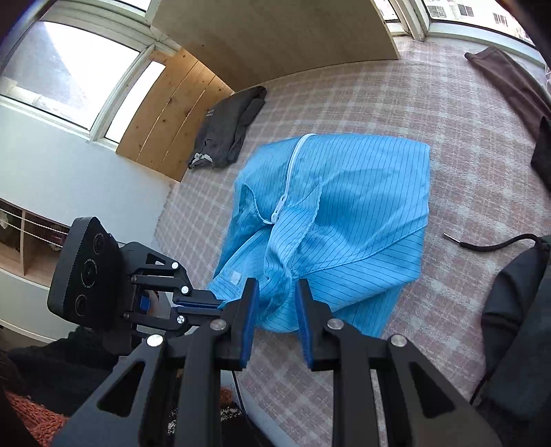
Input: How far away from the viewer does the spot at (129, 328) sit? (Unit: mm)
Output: It's 142 mm away.
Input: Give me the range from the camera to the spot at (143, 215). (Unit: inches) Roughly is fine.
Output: It's roughly 29 in from the lens.
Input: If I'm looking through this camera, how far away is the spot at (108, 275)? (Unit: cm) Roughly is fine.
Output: 14 cm.
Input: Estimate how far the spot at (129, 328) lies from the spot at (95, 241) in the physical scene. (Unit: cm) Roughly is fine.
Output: 8 cm
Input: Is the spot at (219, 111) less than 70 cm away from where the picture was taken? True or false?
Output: true
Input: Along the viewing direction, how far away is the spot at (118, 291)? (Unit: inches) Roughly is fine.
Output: It's about 6 in away.
